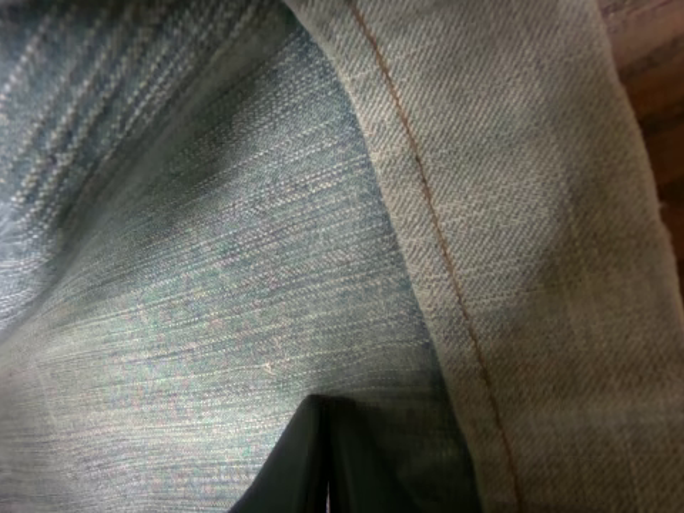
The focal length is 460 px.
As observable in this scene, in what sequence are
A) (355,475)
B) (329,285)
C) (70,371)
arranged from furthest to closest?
(70,371) → (329,285) → (355,475)

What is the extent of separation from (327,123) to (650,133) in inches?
1.91

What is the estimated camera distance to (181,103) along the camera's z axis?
0.295 ft

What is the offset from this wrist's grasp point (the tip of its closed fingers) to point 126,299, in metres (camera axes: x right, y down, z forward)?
(-0.048, -0.024, 0.014)

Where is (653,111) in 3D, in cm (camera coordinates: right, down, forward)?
(4.3, -2.0, 6.4)

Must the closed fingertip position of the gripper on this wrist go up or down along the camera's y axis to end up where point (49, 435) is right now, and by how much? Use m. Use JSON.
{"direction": "down", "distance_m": 0.020}

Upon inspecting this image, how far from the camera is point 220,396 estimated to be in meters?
0.105

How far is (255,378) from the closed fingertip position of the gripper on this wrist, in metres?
0.018

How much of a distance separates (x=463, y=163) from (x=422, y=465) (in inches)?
2.18

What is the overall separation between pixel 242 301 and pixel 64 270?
0.184 ft

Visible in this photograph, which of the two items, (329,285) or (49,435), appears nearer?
(329,285)

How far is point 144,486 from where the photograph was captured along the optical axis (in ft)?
0.403

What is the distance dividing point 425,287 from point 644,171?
0.118ft

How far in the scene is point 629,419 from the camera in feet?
0.235

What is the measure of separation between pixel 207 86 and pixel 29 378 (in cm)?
10.9

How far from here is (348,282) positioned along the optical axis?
86 millimetres

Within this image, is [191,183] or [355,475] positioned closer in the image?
[355,475]

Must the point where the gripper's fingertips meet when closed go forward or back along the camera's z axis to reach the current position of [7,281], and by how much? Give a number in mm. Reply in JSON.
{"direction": "forward", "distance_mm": 29}

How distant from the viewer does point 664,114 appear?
0.209ft

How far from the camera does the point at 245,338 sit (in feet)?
0.322

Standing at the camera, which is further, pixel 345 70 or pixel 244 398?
pixel 244 398

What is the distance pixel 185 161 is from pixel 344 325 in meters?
0.047

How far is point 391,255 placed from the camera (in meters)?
0.081

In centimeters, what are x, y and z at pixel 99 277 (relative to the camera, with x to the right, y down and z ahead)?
(-6.0, 0.5, 11.2)

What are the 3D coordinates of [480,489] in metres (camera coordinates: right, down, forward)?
(0.025, 0.042, 0.083)

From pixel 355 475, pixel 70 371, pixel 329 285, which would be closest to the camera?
pixel 355 475

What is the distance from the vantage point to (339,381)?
0.091 m
